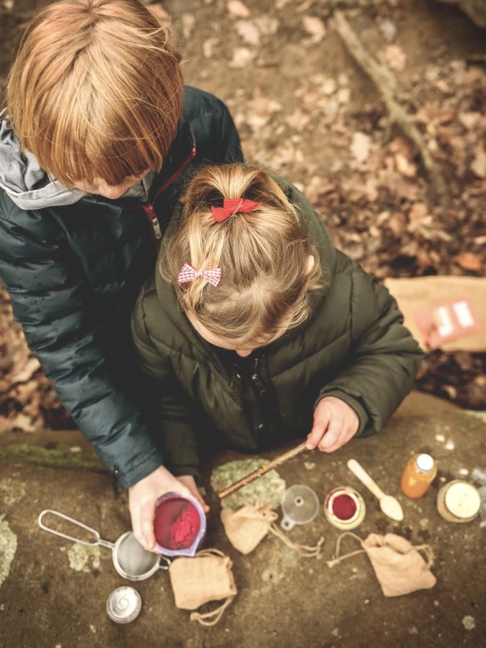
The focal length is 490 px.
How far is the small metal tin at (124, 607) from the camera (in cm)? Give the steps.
Opposite edges: (123, 585), (123, 624)
True span ≈ 16.1 cm
Span in pixels = 624 − 585 = 39 px
Depth = focal length × true span ÷ span in pixels = 490 × 16.1 ÷ 39 = 202.3 cm
